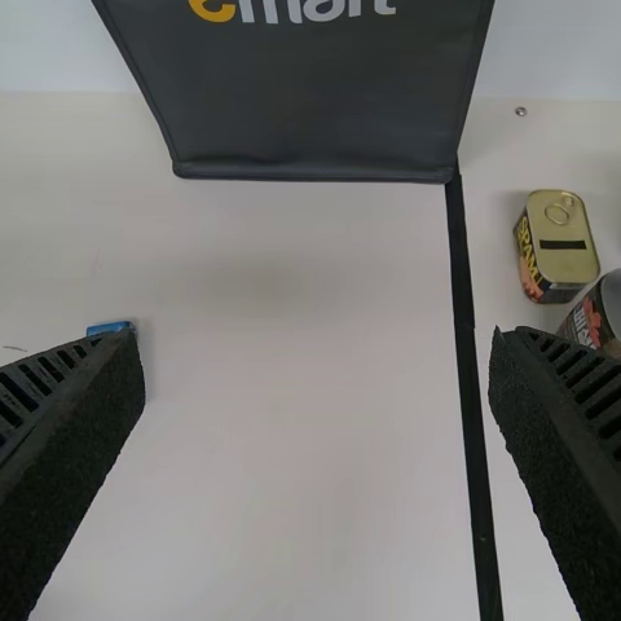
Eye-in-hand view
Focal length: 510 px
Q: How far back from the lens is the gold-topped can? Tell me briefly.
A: Around 46.8 centimeters.
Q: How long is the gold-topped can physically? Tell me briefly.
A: Maybe 11.0 centimeters.
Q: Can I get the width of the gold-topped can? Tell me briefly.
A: Close to 6.5 centimeters.
